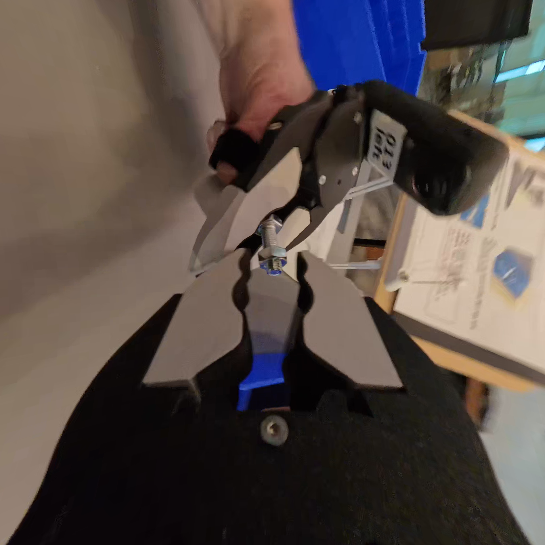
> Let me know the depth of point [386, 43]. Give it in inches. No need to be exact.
18in
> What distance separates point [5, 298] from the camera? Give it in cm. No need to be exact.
15cm
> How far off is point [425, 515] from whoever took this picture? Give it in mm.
39mm
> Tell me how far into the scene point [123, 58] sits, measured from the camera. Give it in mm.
179mm
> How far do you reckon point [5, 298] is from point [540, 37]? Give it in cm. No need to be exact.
663cm
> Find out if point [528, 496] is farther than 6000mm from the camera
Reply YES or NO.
NO
